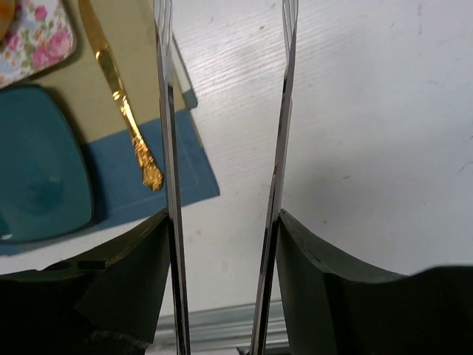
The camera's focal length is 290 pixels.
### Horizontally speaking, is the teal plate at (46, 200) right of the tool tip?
No

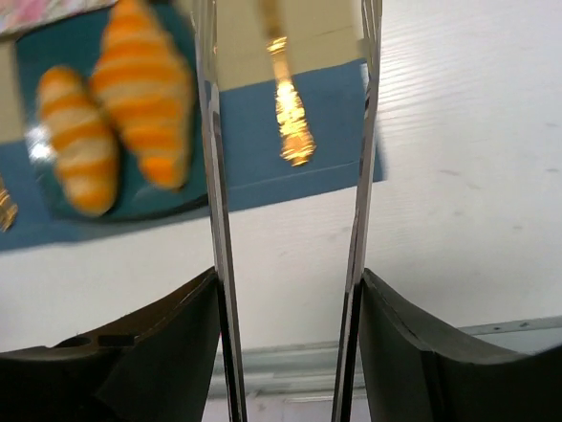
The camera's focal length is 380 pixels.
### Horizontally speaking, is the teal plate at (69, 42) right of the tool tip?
No

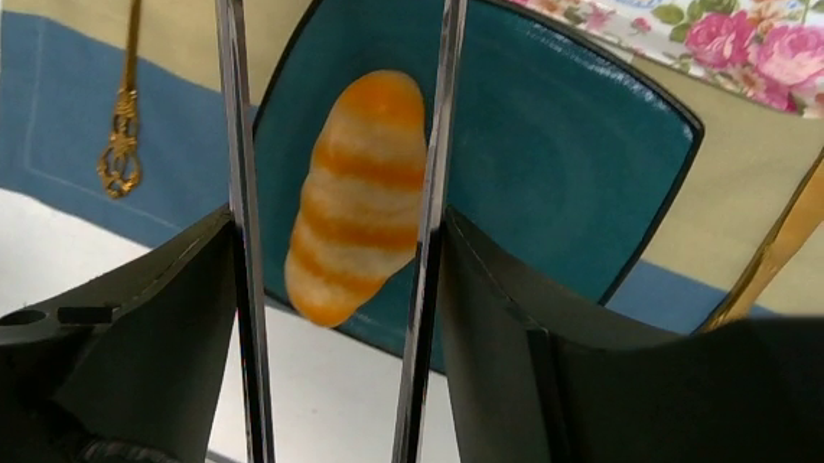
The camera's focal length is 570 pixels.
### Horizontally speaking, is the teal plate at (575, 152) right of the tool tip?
Yes

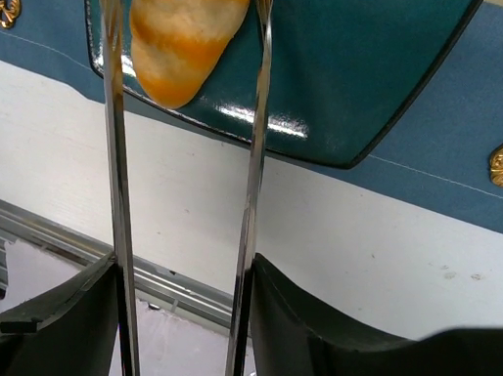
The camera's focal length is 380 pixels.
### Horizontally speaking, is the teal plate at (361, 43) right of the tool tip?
Yes

